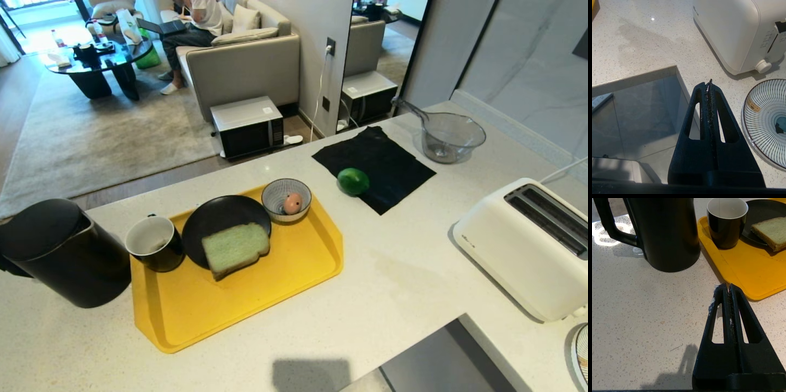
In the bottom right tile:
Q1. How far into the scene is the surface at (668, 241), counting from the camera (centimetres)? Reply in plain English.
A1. Looking through the camera, the surface at (668, 241) is about 35.1 centimetres away.

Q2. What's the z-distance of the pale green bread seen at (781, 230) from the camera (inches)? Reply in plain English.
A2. The pale green bread seen at (781, 230) is at a depth of 16.5 inches.

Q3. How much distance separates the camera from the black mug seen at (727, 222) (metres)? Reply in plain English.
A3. The range from the camera to the black mug seen at (727, 222) is 0.365 metres.

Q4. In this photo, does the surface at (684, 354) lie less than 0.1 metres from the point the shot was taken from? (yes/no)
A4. no

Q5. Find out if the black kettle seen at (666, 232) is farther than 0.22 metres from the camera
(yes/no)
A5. yes

